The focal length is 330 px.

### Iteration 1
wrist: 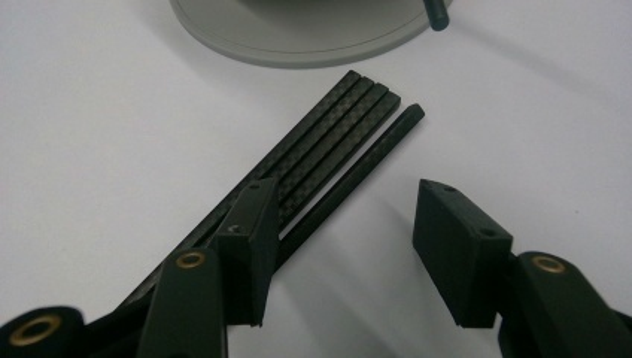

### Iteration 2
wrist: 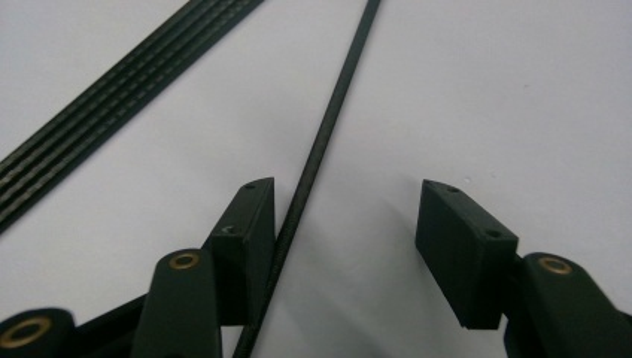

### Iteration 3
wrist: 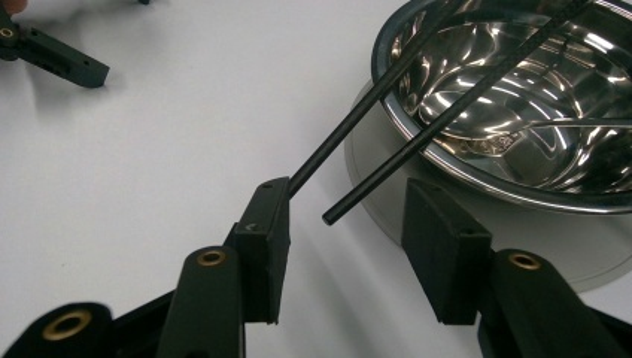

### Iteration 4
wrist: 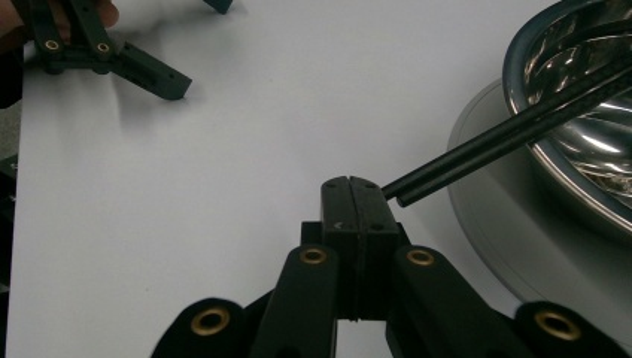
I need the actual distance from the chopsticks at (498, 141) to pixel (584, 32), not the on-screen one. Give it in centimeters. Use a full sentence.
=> The distance of the chopsticks at (498, 141) from pixel (584, 32) is about 10.8 cm.
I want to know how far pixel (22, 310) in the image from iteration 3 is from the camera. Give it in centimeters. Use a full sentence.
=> The camera sees pixel (22, 310) in the image from iteration 3 at a depth of 14.7 cm.
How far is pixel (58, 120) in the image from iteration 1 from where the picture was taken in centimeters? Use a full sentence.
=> Pixel (58, 120) in the image from iteration 1 is at a depth of 14.4 cm.
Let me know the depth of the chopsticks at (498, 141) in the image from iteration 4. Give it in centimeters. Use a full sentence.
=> The depth at the chopsticks at (498, 141) in the image from iteration 4 is 8.9 cm.
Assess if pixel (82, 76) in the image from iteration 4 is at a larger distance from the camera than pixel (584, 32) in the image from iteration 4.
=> Yes.
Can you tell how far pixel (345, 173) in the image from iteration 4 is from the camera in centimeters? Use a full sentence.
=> Pixel (345, 173) in the image from iteration 4 has a depth from the camera of 17.1 cm.
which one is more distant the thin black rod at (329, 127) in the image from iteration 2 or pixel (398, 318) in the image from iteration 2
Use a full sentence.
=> Checking the thin black rod at (329, 127) in the image from iteration 2 against pixel (398, 318) in the image from iteration 2, the farther from the camera turns out to be the thin black rod at (329, 127) in the image from iteration 2.
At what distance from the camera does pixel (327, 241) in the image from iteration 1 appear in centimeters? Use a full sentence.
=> The camera is separated from pixel (327, 241) in the image from iteration 1 by 11.3 cm.
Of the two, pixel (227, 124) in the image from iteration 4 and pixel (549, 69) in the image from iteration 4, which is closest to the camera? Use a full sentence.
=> Of pixel (227, 124) in the image from iteration 4 and pixel (549, 69) in the image from iteration 4, nearest the camera position is pixel (549, 69) in the image from iteration 4.
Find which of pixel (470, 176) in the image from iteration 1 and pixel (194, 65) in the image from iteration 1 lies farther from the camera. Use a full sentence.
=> Checking pixel (470, 176) in the image from iteration 1 against pixel (194, 65) in the image from iteration 1, the farther from the camera turns out to be pixel (194, 65) in the image from iteration 1.
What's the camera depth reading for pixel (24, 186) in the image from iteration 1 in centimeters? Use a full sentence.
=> In camera coordinates, pixel (24, 186) in the image from iteration 1 has a depth of 13.0 cm.
